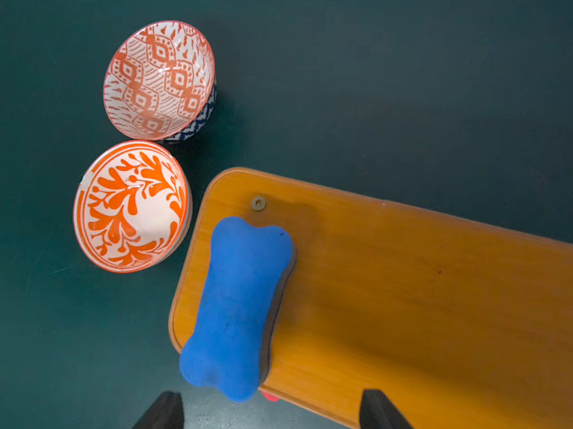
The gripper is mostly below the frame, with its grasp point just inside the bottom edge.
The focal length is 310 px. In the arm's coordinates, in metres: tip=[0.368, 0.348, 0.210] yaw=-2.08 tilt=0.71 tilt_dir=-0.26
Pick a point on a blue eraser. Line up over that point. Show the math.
Blue eraser: pixel (225, 362)
Going straight down, the gripper lands at: (291, 383)
Error right in the image ~ -0.025 m
Error up in the image ~ 0.011 m
Image right, in the arm's axes = (cos(yaw), sin(yaw)) = (cos(-2.08), sin(-2.08)) = (-0.487, -0.873)
Image up, in the arm's axes = (-sin(yaw), cos(yaw)) = (0.873, -0.487)
Move = error right * image right + error up * image up = -0.025 * (-0.487, -0.873) + 0.011 * (0.873, -0.487) = (0.022, 0.016) m
Target = tip + move = (0.368, 0.348) + (0.022, 0.016) = (0.390, 0.364) m
Length of the move = sqrt(0.022**2 + 0.016**2) = 0.027 m
Already lined up (within 0.02 m)? 0.027 >= 0.02, so no
